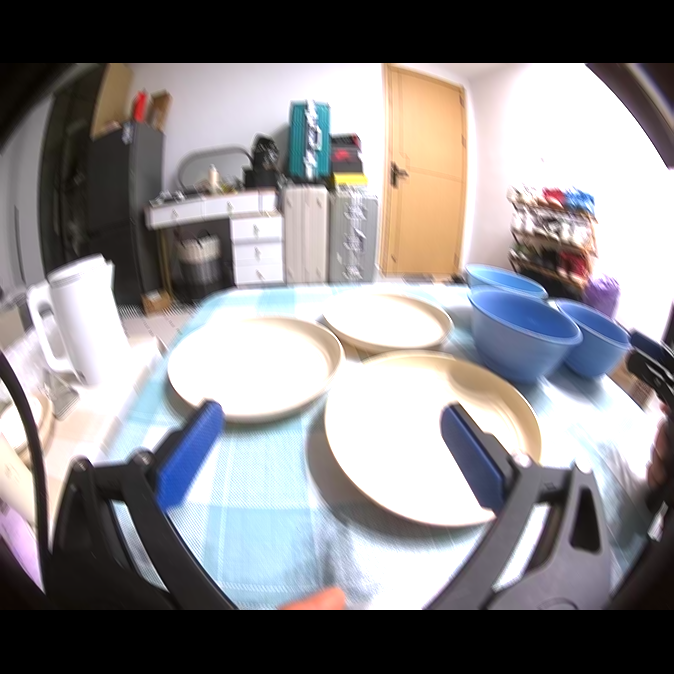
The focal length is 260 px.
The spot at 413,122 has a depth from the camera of 1.8m.
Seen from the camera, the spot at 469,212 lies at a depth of 2.3m.
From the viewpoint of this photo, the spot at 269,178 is 1.5m away.
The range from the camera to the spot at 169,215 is 1.5m.
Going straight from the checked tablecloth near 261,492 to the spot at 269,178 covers 1.8m.
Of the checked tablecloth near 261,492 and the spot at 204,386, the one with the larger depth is the spot at 204,386.
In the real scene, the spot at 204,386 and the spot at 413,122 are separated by 2.7m, point to point.
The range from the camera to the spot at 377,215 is 1.7m.
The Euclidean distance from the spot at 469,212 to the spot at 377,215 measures 1.4m.
